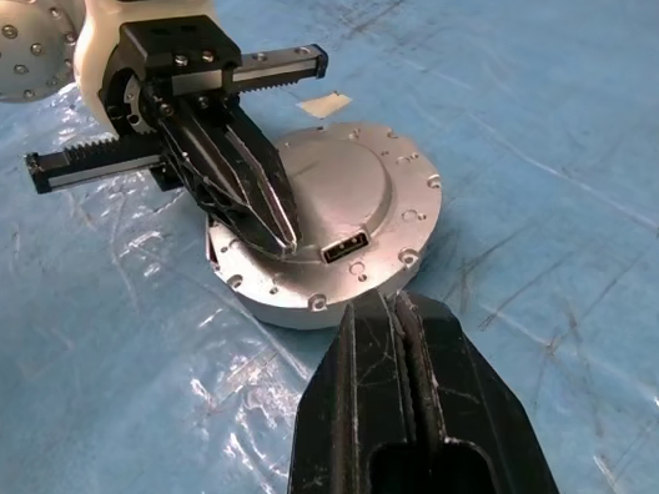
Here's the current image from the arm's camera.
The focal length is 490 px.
Comparing the surface at <146, 75> with the surface at <285, 65>, the object at greater depth is the surface at <285, 65>.
The motor housing at <333, 232> lies at a distance from the surface at <146, 75> of about 8.5 cm.
The motor housing at <333, 232> lies at roughly 18.5 cm from the camera.
Taking depth into account, the surface at <629, 61> and the surface at <134, 212> are 27.9 cm apart.
The straight-line distance between the surface at <280, 24> and the surface at <285, 65> is 21.5 cm.
